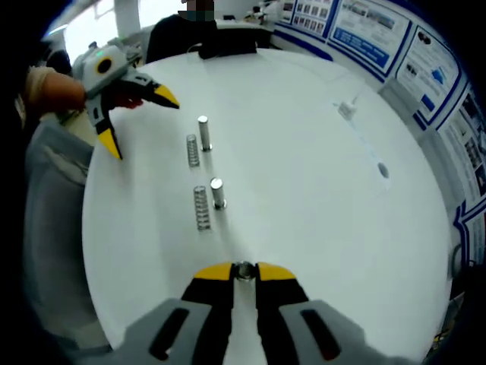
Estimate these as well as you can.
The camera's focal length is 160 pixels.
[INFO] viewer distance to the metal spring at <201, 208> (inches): 7.4
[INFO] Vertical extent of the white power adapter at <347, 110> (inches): 1.5
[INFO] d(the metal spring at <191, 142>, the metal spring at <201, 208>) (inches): 4.1
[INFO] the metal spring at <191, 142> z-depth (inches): 8.8
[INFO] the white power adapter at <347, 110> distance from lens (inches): 11.5
